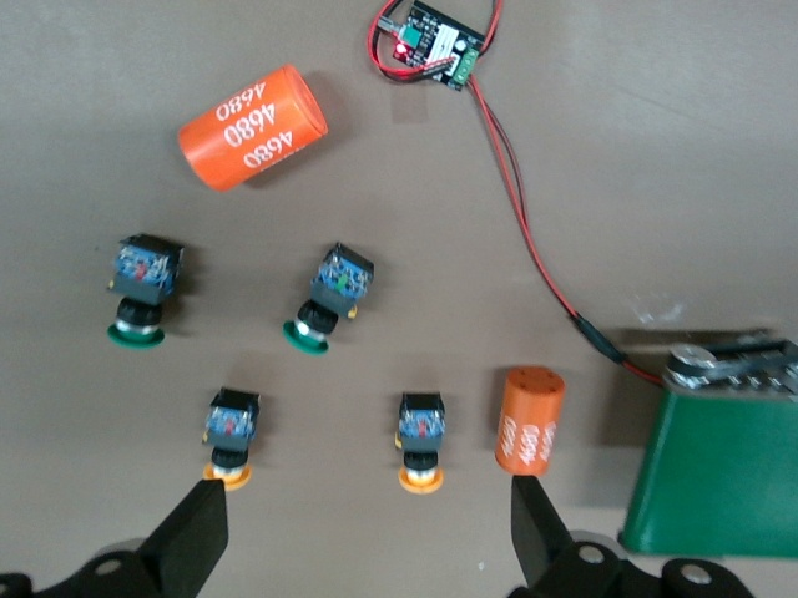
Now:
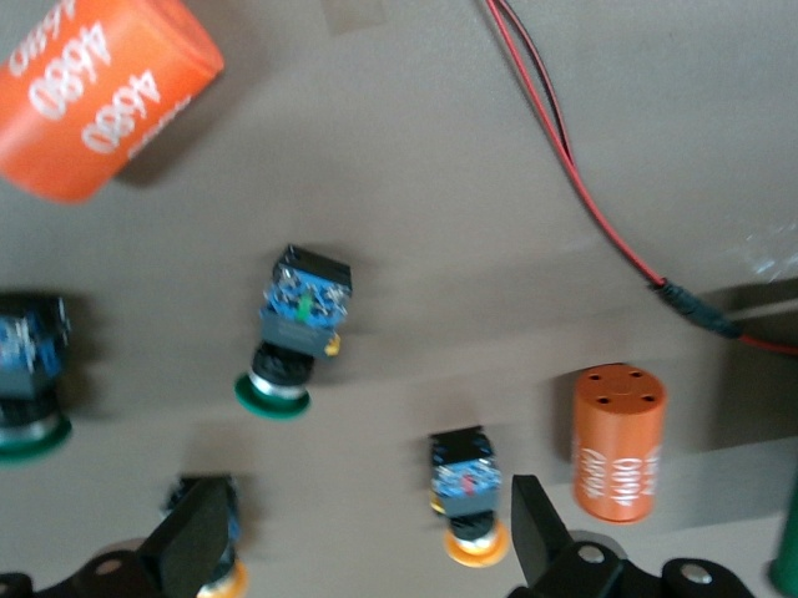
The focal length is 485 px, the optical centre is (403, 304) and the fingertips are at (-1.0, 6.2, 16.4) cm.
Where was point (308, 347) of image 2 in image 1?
[338, 309]
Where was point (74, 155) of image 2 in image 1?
[234, 166]
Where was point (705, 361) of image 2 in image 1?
[598, 376]
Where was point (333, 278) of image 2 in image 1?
[364, 267]
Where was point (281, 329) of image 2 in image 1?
[323, 293]
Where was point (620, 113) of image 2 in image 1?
[561, 202]
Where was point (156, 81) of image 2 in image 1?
[292, 136]
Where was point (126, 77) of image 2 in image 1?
[278, 132]
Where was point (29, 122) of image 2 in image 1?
[219, 145]
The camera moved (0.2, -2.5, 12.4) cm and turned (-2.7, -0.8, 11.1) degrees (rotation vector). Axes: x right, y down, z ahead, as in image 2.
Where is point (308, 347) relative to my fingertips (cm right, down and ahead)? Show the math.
In image 1: (338, 309)
Lens distortion: small
Corrected for the turn = (338, 309) rotated by (2.7, 0.8, -11.1) degrees = (345, 298)
Shift in y = 298 - 347 = -49 px
Pixels from centre = 298 - 304 = -6 px
Depth = (focal length · move down - pixels from centre · move ahead) / shift = (485 · (-2.5) - (-6) · 12.4) / (-49) = (-1212.5 - (-74.4)) / (-49) = -1138.1 / (-49) = 23.2 cm
Right of the camera = (x - centre x) · depth / focal length = (308 - 403) · 23.2 / 485 = -4.5 cm
Down from the camera = (y - centre y) · depth / focal length = (347 - 304) · 23.2 / 485 = 2.1 cm
From the fingertips = (right, down, depth) - fingertips = (-4.5, 2.1, 23.2) - (-1.0, 6.2, 16.4) = (-3.5, -4.1, 6.8) cm
Between the fingers? no
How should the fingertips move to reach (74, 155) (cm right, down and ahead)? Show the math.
In image 1: (234, 166)
Lens distortion: small
Corrected for the turn = (234, 166) rotated by (2.7, 0.8, -11.1) degrees = (214, 177)
Shift in x = 214 - 74 = 140 px
Pixels from centre = 214 - 403 = -189 px
Depth = (focal length · move right - pixels from centre · move ahead) / shift = (485 · 0.2 - (-189) · 12.4) / 140 = (97 - (-2343.6)) / 140 = 2440.6 / 140 = 17.4 cm
Right of the camera ≈ -12.0 cm
Down from the camera ≈ -5.4 cm
From the fingertips = (right, down, depth) - fingertips = (-12.0, -5.4, 17.4) - (-1.0, 6.2, 16.4) = (-11.0, -11.6, 1.0) cm
Between the fingers? no
